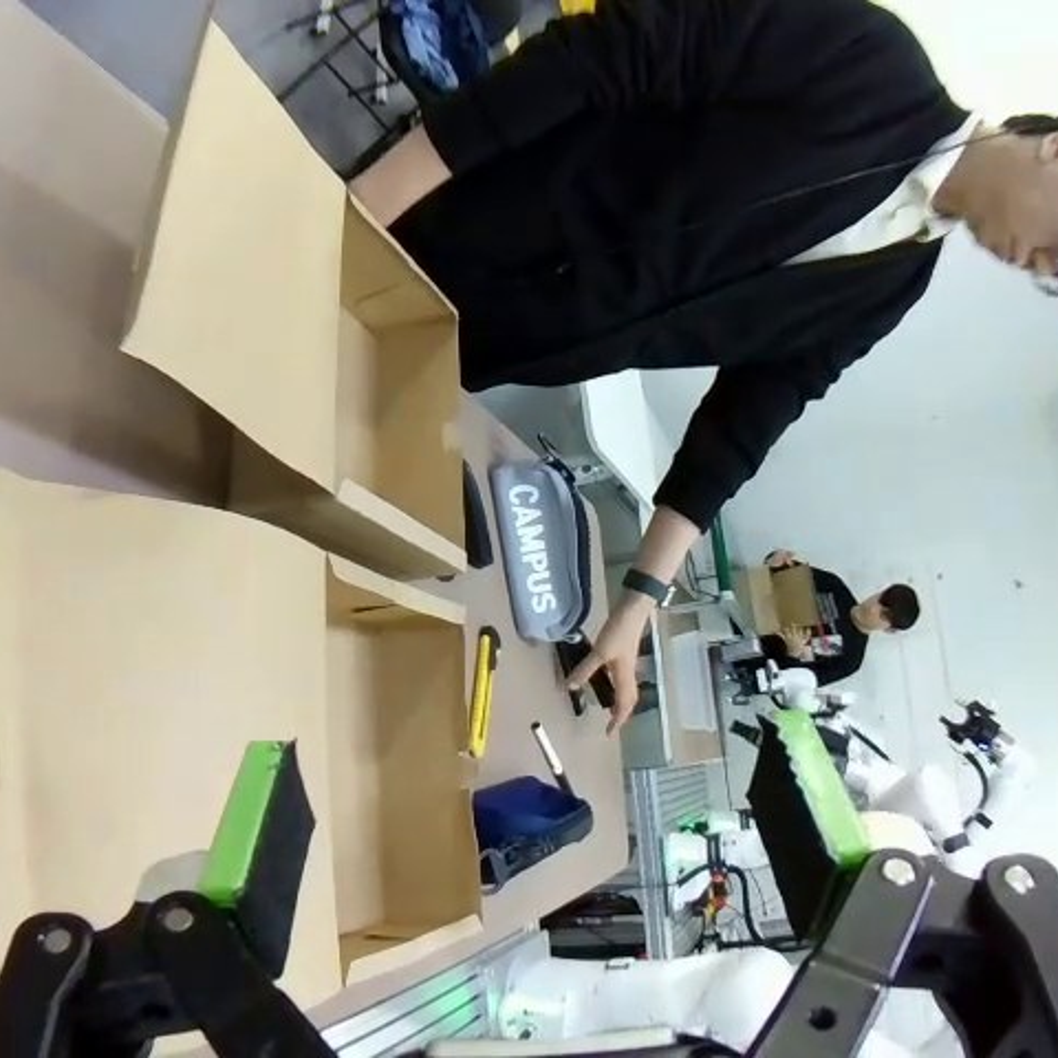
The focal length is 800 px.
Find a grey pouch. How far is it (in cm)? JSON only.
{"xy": [543, 527], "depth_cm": 95.2}
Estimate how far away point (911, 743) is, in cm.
279.1
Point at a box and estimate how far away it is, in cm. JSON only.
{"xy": [278, 303], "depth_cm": 42.2}
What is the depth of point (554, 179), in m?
0.75
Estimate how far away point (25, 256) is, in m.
0.36
